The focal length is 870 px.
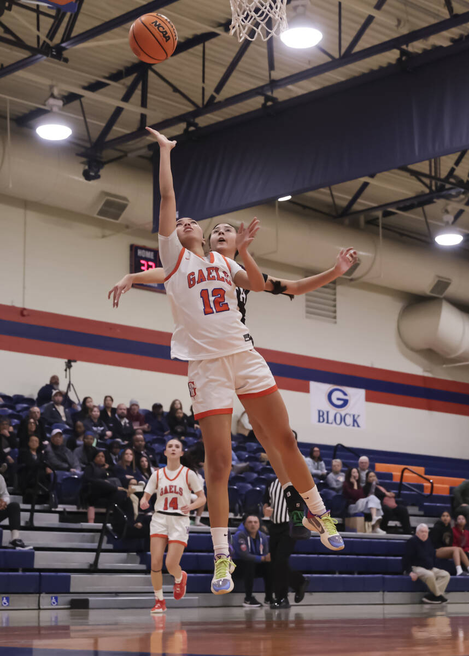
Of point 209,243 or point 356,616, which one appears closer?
point 209,243

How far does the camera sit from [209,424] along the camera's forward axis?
18.0 feet

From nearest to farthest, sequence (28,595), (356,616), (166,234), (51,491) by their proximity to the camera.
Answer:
(166,234) < (356,616) < (28,595) < (51,491)

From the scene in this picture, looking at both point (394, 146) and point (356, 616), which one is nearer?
point (356, 616)

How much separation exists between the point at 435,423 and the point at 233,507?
38.0 feet

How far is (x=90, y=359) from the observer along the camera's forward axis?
742 inches

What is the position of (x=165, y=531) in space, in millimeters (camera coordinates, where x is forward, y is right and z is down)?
(10695, -845, 2503)

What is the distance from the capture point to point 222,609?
39.2 feet

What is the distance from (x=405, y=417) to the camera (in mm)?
24750

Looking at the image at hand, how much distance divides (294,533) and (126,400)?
13693mm

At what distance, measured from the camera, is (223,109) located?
16.5m

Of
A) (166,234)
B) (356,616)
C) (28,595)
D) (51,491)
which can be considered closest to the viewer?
(166,234)

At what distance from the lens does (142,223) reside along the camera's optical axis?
61.6 feet

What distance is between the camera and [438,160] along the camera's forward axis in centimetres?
1869

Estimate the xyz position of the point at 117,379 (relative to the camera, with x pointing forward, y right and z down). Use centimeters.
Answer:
(1919, -259, 114)

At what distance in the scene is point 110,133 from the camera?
19.1 meters

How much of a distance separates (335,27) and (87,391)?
29.4 ft

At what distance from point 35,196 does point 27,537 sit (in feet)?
24.2

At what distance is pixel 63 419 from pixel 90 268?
15.0ft

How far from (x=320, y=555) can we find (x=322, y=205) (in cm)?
1002

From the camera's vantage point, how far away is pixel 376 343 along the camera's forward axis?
2466cm

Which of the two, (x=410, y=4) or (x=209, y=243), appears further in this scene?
(x=410, y=4)

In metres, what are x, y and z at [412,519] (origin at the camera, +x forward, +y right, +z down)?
(19.16, 3.94, 4.22)
